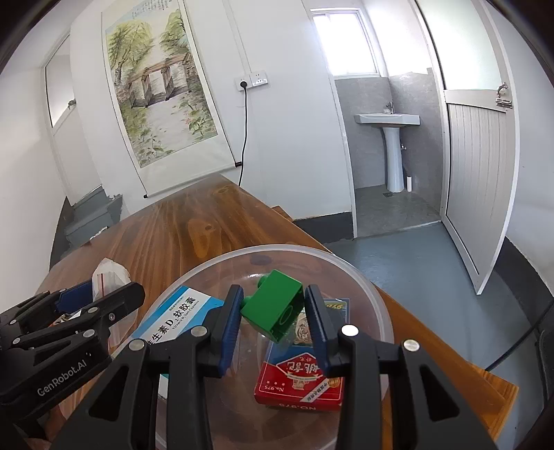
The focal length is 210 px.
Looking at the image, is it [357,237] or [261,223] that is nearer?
[261,223]

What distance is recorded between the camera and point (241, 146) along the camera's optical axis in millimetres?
1165

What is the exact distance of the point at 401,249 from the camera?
123.1cm

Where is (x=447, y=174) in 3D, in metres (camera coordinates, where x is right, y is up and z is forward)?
(1.228, 0.434, 1.074)

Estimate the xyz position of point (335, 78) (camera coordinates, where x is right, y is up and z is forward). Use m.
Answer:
(0.593, 1.491, 1.542)

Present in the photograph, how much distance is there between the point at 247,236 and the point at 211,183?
0.455 meters

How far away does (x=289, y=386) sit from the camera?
0.373ft

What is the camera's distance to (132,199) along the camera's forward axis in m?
1.405

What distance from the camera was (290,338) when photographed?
146mm

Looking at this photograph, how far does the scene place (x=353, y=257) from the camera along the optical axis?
1.324m

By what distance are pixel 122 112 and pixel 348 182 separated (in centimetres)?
162.6

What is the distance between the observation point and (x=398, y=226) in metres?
1.436

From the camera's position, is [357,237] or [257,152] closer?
[257,152]

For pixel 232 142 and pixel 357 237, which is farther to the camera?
pixel 357 237

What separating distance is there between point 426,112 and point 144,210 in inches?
76.32

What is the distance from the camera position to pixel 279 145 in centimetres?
114.7

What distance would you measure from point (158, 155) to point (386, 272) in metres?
1.626
